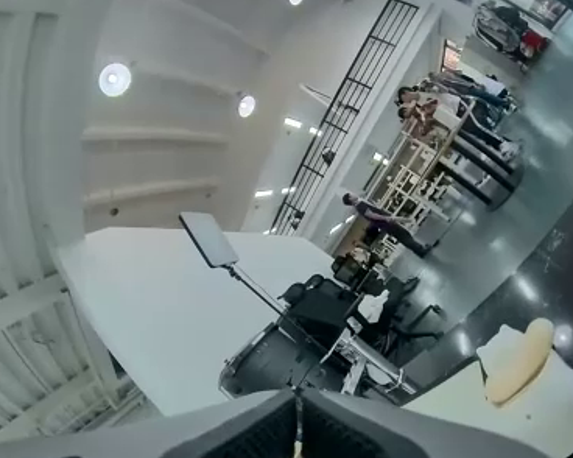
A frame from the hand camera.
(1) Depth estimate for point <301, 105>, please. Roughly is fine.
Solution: roughly 659 centimeters
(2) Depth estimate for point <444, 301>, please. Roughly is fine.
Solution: roughly 177 centimeters
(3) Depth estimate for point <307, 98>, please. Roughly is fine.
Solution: roughly 648 centimeters
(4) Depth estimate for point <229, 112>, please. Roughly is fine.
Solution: roughly 676 centimeters
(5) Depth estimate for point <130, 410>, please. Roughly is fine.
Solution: roughly 292 centimeters
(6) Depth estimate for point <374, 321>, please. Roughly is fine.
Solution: roughly 149 centimeters
